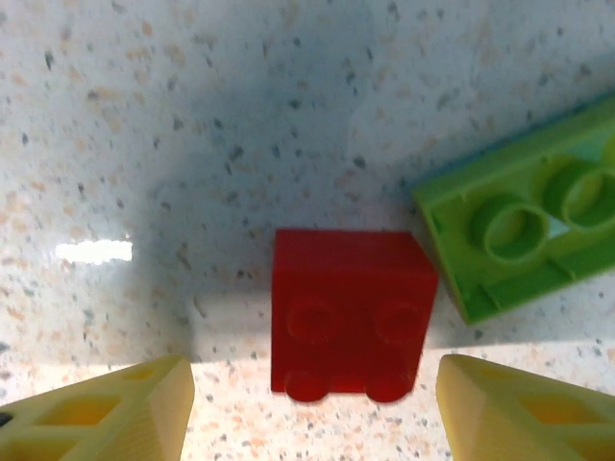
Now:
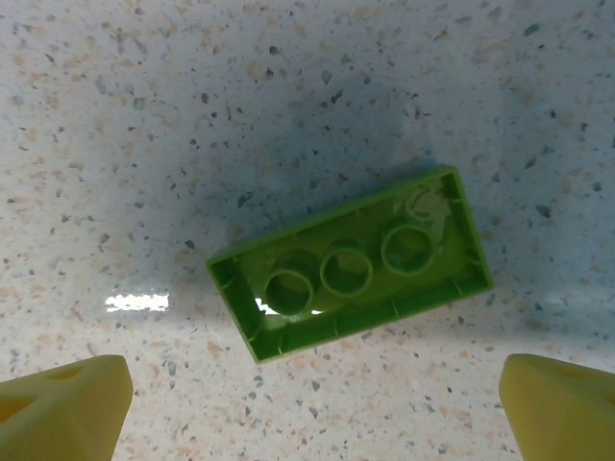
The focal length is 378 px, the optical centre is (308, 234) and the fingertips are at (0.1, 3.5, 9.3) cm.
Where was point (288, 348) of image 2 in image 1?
[507, 302]
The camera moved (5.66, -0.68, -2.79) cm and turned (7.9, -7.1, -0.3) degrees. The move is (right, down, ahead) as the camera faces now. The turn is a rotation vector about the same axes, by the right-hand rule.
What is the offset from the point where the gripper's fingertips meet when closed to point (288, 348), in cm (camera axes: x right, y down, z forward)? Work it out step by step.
Same point in image 1: (507, 302)
Lens distortion: small
Without the rotation = (507, 302) rotated by (-7.9, 7.1, 0.3) degrees = (580, 367)
Parallax in x = 580 − 288 = 292 px
Pixels from centre = 580 − 308 = 272 px
Depth = (focal length × move right − pixels from centre × move ahead) ÷ parallax = (378 × 5.66 − 272 × (-2.79)) ÷ 292 = (2139.48 − (-758.88)) ÷ 292 = 2898.36 ÷ 292 = 9.9 cm
Right of the camera = (x − centre x) × depth ÷ focal length = (288 − 308) × 9.9 ÷ 378 = -0.5 cm
Down from the camera = (y − centre y) × depth ÷ focal length = (348 − 234) × 9.9 ÷ 378 = 3.0 cm
Offset = (right, down, depth) − fingertips = (-0.5, 3.0, 9.9) − (0.1, 3.5, 9.3) = (-0.6, -0.5, 0.6) cm
Is that point where the fingertips would close? maybe
